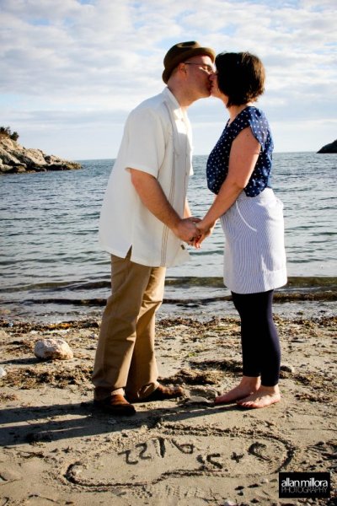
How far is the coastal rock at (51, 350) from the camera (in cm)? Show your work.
Edges: (33, 350), (72, 350)
Physical span: about 33.9 cm
Span in the image = 72 - 33 = 39 px
Focal length: about 570 px
Depth = focal length * physical span / span in the image = 570 * 33.9 / 39 = 495.5 cm
